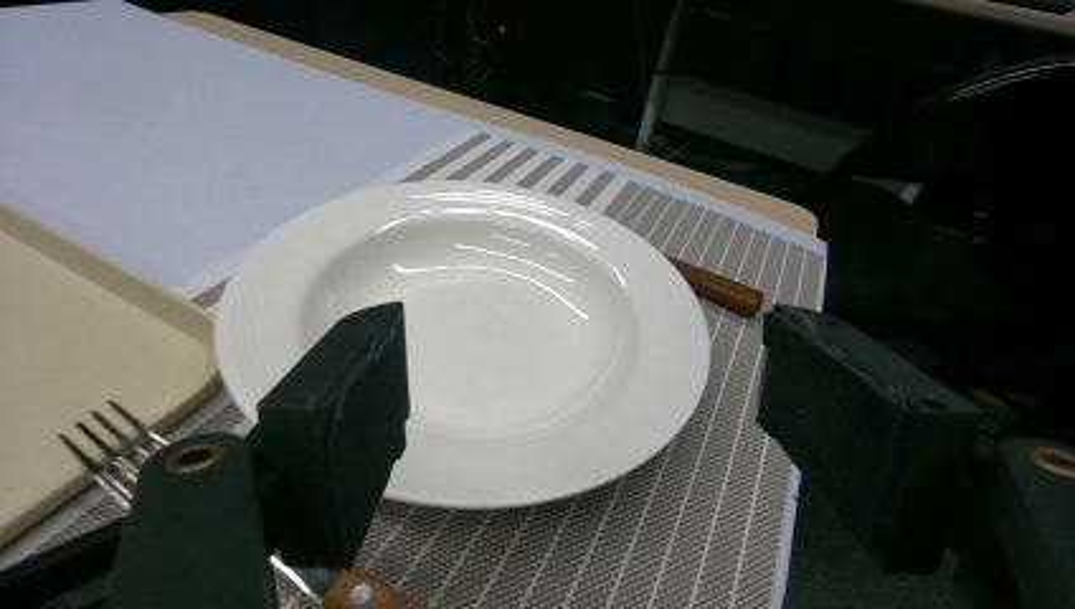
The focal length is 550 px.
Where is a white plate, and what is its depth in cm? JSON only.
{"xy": [559, 336], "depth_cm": 27.1}
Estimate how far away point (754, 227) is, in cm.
40.5
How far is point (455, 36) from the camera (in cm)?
183.4
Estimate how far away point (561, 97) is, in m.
1.92
